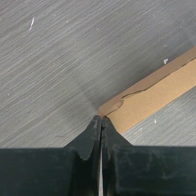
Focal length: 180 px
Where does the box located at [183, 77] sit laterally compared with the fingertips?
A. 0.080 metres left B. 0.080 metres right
B
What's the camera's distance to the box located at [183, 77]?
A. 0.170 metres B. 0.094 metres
A
